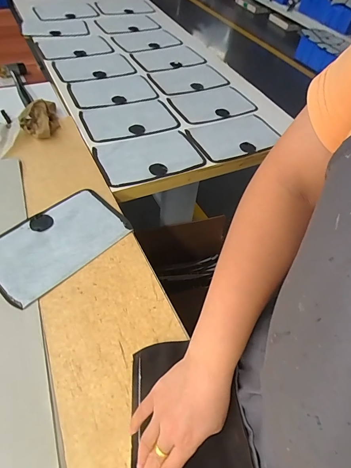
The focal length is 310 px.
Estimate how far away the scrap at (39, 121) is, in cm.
69.5
